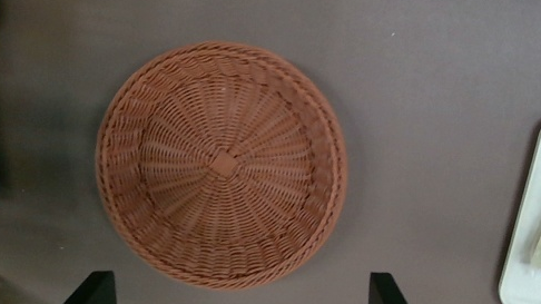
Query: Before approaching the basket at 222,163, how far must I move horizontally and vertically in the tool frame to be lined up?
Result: left 5.6 centimetres; down 3.9 centimetres
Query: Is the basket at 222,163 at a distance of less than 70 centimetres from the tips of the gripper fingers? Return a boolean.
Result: true
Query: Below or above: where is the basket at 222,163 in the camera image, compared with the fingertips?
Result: above
